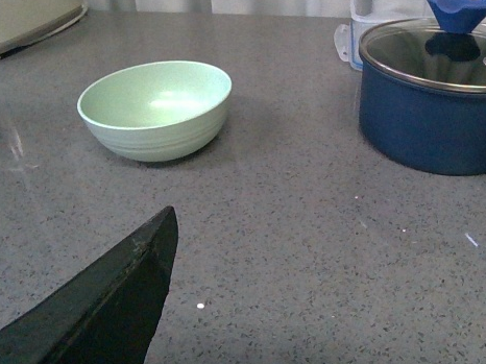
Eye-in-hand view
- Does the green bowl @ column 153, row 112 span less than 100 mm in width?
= nope
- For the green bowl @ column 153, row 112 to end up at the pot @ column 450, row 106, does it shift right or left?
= right
